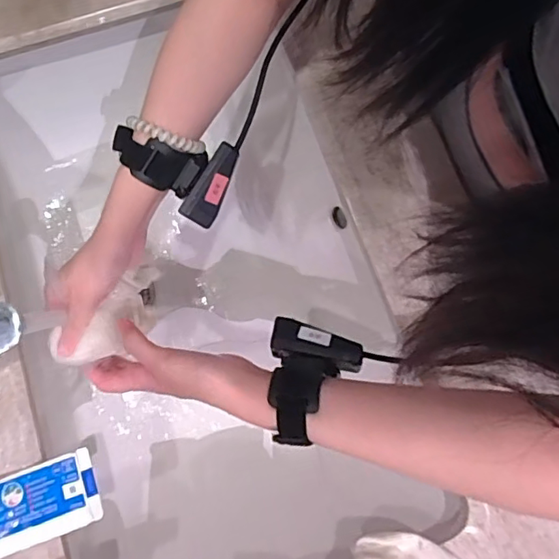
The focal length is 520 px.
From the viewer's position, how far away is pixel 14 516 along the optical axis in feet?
1.327

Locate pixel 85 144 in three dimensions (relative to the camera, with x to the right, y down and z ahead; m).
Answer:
(-0.234, -0.162, 0.576)

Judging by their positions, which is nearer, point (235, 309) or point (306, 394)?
point (306, 394)

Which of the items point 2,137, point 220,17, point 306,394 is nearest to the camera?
point 220,17

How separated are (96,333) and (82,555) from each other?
0.761 ft

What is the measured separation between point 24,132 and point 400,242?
413 millimetres

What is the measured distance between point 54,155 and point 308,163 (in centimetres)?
29.9

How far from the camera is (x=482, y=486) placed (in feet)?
1.168

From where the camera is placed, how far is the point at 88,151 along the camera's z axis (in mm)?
584

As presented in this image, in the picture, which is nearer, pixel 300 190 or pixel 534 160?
pixel 534 160

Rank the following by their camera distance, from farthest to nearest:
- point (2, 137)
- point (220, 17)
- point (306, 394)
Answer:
1. point (2, 137)
2. point (306, 394)
3. point (220, 17)

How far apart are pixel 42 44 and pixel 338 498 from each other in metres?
0.517

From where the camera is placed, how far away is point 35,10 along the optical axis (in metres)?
0.429

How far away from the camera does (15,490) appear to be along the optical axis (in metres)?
0.408

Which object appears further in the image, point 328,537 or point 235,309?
point 235,309

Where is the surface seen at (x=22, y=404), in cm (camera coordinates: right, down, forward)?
(-20.9, 10.1, 41.4)

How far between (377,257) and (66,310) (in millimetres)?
268

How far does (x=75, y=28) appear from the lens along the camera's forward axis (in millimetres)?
441

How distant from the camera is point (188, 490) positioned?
0.571 m

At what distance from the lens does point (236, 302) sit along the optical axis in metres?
0.611

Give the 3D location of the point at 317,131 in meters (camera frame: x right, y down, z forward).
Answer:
(0.034, -0.138, 0.473)

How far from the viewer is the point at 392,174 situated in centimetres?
48.2

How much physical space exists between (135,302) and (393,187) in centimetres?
25.1
